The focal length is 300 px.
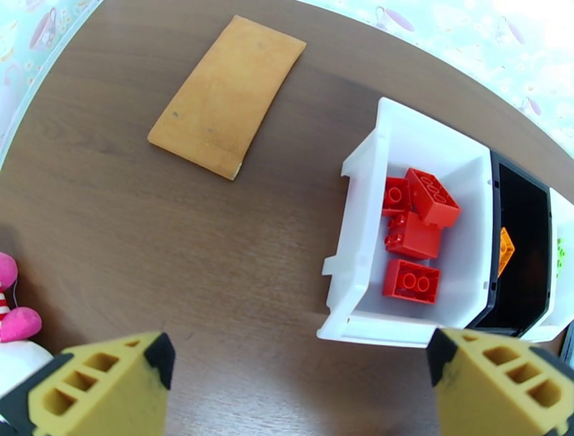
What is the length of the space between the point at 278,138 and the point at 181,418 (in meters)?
0.268

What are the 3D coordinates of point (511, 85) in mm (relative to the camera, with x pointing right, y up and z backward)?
(373, 210, -373)

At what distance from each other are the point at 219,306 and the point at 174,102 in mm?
180

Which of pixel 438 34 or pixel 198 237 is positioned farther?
pixel 438 34

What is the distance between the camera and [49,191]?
0.690ft

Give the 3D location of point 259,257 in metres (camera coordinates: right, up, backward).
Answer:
(-0.028, -0.039, -0.242)

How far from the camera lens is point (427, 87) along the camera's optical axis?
13.12 inches

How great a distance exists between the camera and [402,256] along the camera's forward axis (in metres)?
0.264

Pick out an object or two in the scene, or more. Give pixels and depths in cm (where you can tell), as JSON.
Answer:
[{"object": "plush toy", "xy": [16, 326]}, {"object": "black bin", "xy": [520, 208], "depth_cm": 28.3}, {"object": "flat orange card", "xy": [226, 96], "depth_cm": 25.2}]

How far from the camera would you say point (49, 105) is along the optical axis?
0.743ft

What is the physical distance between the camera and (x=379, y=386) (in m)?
0.234

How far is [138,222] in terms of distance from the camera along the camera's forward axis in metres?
0.227

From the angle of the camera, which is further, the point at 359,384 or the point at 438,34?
the point at 438,34

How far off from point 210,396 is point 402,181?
0.826ft

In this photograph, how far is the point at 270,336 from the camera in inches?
8.97

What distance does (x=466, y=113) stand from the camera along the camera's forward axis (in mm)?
340
